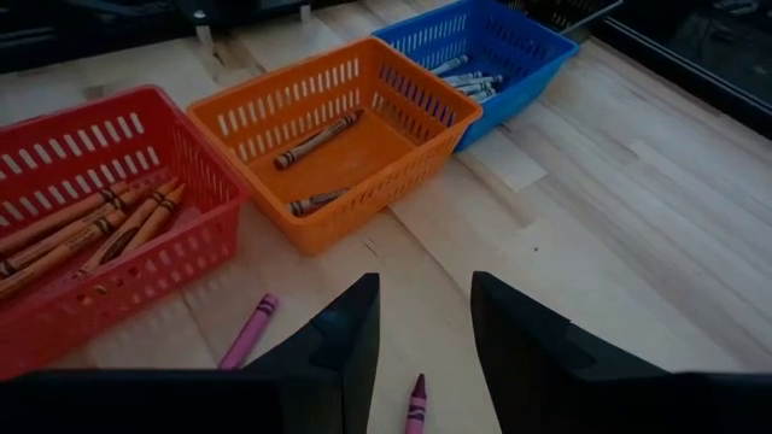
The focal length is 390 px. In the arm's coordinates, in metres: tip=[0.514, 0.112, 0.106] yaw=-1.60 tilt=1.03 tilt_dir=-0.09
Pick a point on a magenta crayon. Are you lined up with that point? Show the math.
Magenta crayon: pixel (416, 404)
Where the gripper would land, going straight down: (390, 392)
Error right in the image: about 0.013 m
Error up in the image: about -0.006 m
Image right, in the arm's axes = (cos(yaw), sin(yaw)) = (cos(-1.60), sin(-1.60)) = (-0.029, -1.000)
Image up, in the arm's axes = (-sin(yaw), cos(yaw)) = (1.000, -0.029)
Move = error right * image right + error up * image up = 0.013 * (-0.029, -1.000) + (-0.006) * (1.000, -0.029) = (-0.006, -0.013) m
Goal = tip + move = (0.514, 0.112) + (-0.006, -0.013) = (0.508, 0.099) m
Length of the move = sqrt((-0.006)^2 + (-0.013)^2) = 0.014 m
Lined up (within 0.02 m)? 0.014 < 0.02, so yes
